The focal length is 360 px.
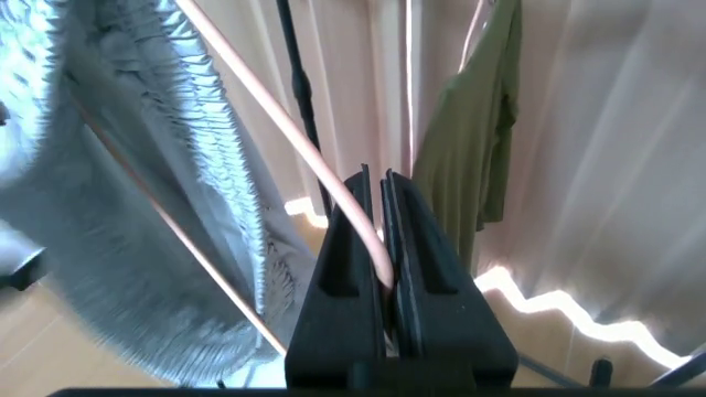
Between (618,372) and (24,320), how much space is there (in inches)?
78.95

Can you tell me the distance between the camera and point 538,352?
1013 mm

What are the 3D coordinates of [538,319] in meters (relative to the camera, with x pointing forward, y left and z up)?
(1.067, -0.563, -0.360)

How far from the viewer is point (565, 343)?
1014 mm

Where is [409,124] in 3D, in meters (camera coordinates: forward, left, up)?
(0.879, -0.144, 0.184)

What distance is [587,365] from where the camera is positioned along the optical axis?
0.970 meters

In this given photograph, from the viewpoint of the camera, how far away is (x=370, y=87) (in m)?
0.833

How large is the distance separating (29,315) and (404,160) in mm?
1545

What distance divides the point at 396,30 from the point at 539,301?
898 millimetres

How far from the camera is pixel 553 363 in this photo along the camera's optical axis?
0.989 m

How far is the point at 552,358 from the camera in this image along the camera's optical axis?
995mm

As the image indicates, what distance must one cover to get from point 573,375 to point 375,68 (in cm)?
95.7

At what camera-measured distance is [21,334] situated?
1322mm

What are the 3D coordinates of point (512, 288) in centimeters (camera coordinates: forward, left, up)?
(112.9, -51.0, -28.2)

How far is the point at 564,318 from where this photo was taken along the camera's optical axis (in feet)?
3.457

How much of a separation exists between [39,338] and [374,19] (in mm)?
1593

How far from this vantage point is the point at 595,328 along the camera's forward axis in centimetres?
101.2
